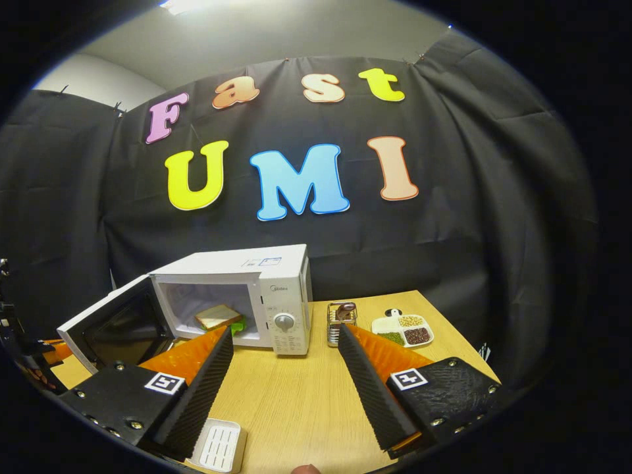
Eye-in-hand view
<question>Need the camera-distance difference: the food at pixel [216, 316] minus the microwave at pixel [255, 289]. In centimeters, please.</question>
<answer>6.6 centimeters</answer>
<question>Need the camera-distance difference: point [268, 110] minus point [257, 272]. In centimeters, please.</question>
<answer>32.0 centimeters</answer>
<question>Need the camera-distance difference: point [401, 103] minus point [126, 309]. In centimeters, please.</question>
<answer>42.9 centimeters</answer>
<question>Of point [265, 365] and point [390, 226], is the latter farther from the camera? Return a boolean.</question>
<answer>True</answer>
